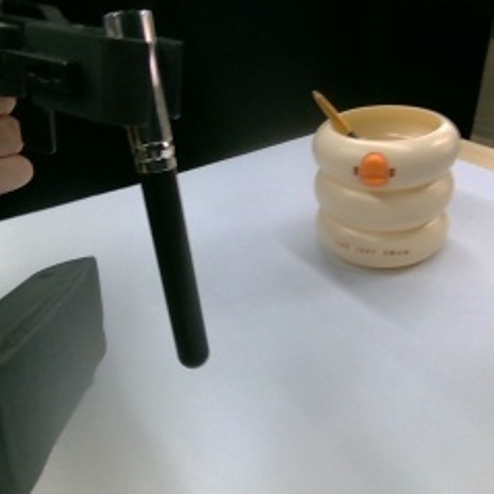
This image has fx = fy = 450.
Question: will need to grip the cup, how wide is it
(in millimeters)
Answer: around 95 mm

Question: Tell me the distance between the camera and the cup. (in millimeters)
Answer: around 285 mm

